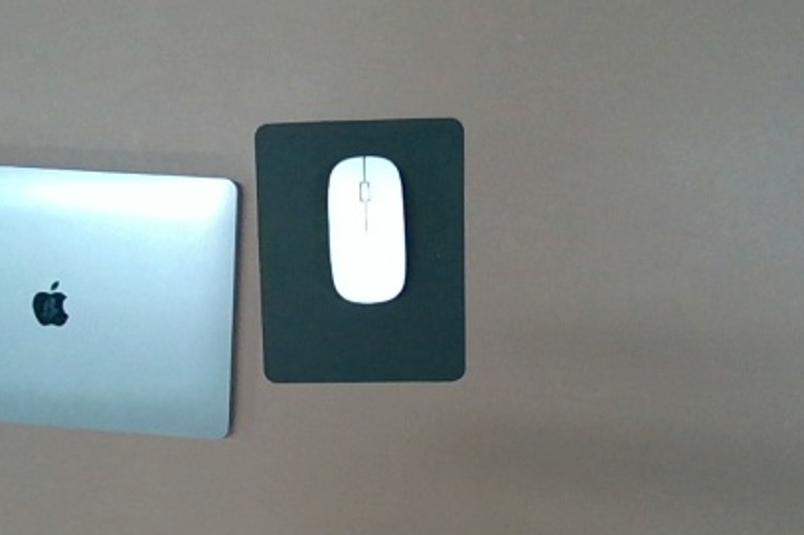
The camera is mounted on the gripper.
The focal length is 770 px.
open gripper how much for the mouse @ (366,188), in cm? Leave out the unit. 5.8
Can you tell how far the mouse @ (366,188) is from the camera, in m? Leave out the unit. 0.583
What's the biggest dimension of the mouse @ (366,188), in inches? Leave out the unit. 4.4
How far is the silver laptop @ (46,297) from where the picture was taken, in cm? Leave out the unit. 62.3
